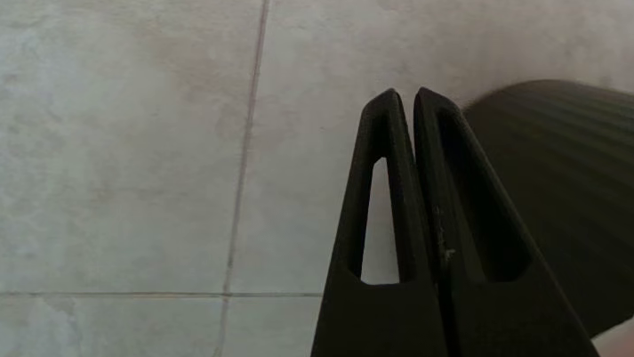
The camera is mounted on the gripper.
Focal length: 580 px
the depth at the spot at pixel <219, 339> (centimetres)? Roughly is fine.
Maybe 39 cm.
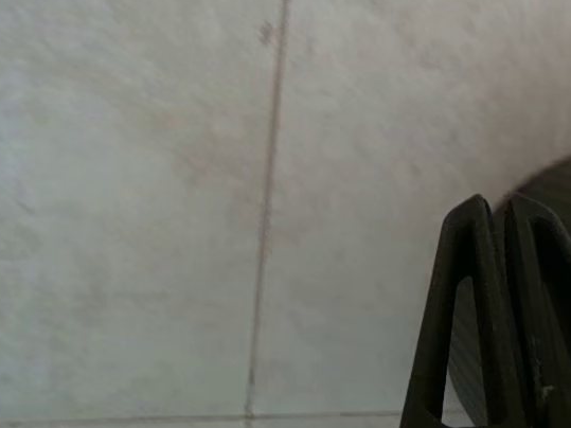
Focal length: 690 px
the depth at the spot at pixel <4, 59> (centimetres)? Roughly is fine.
Maybe 33 cm.
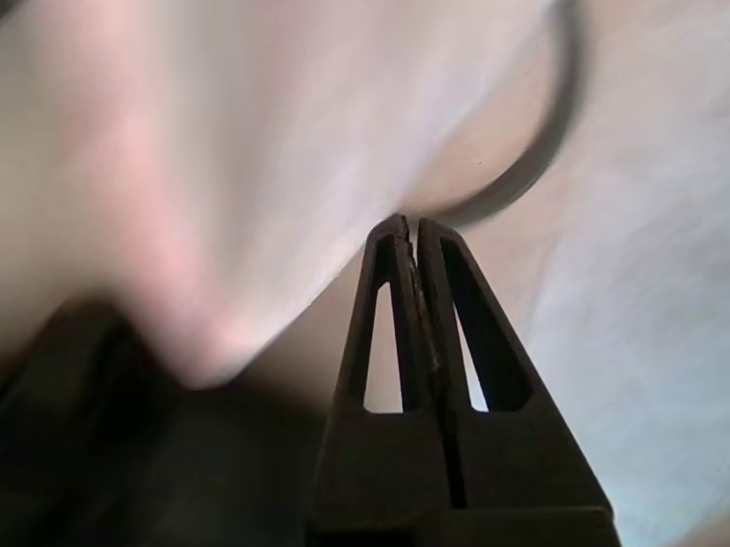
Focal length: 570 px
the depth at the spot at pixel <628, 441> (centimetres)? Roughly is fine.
Maybe 66 cm.
